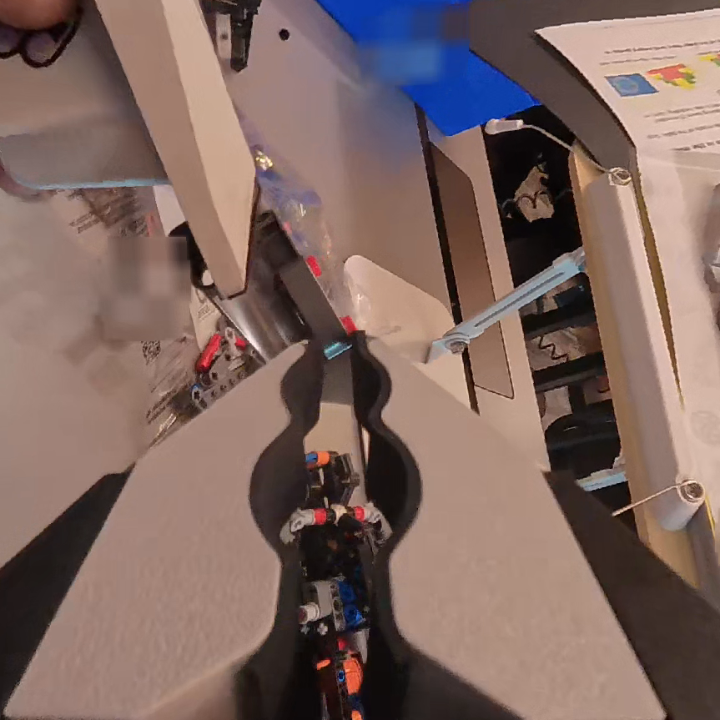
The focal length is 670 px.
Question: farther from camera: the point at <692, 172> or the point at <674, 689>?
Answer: The point at <692, 172>.

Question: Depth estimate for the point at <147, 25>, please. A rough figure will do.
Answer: Approx. 5 inches.

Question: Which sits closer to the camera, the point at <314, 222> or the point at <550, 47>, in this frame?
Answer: The point at <314, 222>.

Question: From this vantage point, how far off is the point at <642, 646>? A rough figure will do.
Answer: Approx. 3 inches.

